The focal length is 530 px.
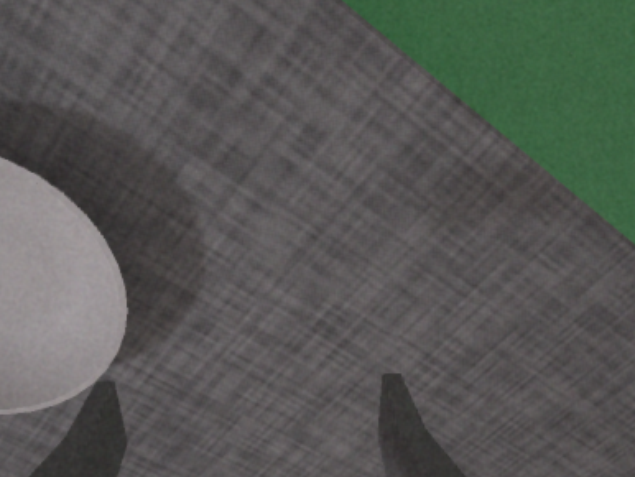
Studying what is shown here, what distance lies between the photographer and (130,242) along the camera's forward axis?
0.762 feet

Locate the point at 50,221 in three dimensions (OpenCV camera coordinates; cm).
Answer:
(-11.4, -0.7, 21.8)

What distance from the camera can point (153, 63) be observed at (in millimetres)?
197

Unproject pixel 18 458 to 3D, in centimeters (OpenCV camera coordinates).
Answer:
(-16.7, 12.2, 28.9)

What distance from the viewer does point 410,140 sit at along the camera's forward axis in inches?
8.76

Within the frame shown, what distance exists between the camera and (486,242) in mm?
250

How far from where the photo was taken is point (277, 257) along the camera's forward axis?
0.797ft

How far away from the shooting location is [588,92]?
1.023 metres

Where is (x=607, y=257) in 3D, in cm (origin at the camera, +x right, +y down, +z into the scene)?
(13.5, 0.8, 26.0)

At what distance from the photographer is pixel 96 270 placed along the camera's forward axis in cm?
22.5

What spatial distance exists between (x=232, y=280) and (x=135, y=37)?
113 mm

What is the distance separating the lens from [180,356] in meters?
0.265

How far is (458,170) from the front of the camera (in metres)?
0.231
